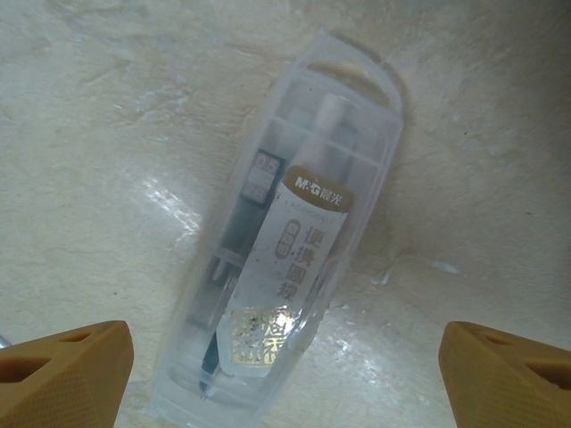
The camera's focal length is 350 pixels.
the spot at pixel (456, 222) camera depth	12cm
